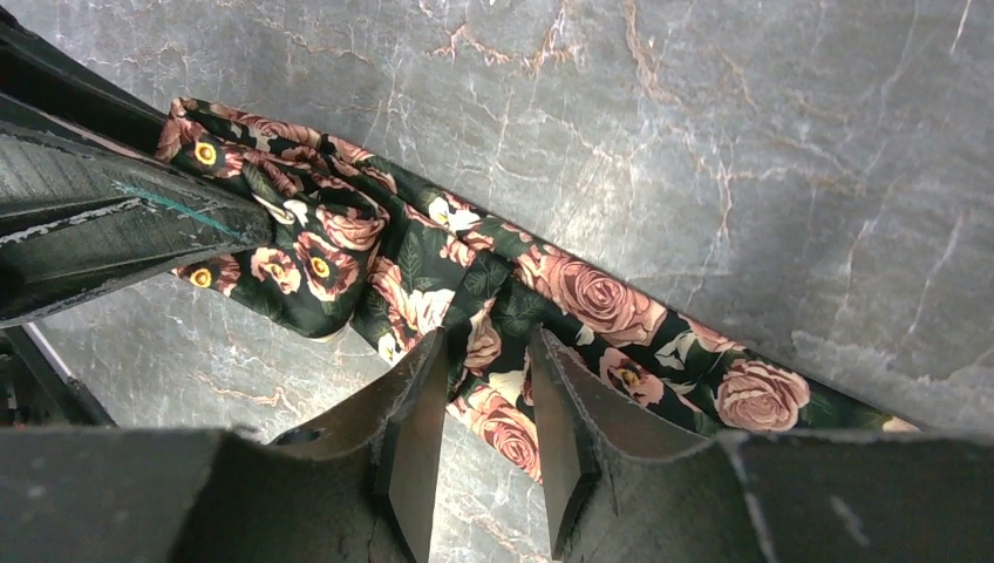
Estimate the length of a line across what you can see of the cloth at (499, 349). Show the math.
Physical size ≈ 6.3 cm
Endpoints: (464, 421), (552, 245)
Apparent size = √((552 − 464)² + (421 − 245)²) = 197 px
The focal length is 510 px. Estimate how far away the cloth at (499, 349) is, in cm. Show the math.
Distance = focal length × physical size / apparent size = 510 × 6.3 / 197 = 16.3 cm
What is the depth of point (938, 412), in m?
0.111
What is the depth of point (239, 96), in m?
0.210
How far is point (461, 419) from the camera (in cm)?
16.3
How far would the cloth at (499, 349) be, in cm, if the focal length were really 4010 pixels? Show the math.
Distance = focal length × physical size / apparent size = 4010 × 6.3 / 197 = 128.2 cm
